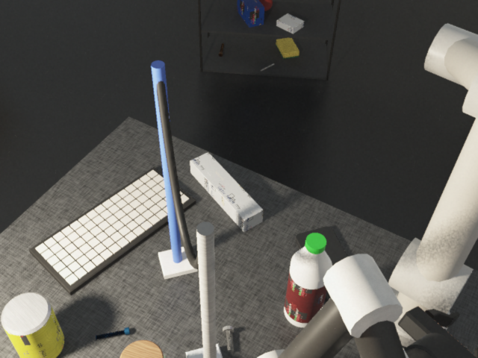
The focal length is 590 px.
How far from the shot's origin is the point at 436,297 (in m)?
0.882

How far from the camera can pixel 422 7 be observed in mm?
2831

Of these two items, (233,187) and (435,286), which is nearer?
(435,286)

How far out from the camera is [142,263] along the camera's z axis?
42.88 inches

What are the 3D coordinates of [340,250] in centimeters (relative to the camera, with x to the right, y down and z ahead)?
(19.0, 13.5, 110.7)

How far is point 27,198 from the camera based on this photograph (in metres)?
1.977

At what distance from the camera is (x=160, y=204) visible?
1.163m

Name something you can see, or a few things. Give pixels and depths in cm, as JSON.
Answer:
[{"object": "bottle", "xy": [307, 281], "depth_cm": 90.3}, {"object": "box", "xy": [226, 192], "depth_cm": 116.2}]

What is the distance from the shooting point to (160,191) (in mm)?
1191

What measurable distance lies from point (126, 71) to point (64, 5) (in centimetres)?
61.5

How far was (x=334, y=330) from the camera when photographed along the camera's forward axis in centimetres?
65.9

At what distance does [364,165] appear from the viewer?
211.3cm

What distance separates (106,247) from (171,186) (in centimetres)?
30.5

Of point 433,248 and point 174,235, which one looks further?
point 174,235

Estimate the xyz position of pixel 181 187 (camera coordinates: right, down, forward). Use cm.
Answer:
(-12.0, 1.8, 121.8)

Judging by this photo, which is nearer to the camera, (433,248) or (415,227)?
(433,248)

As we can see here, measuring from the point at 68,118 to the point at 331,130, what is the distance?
1.005m

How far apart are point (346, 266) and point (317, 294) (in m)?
0.301
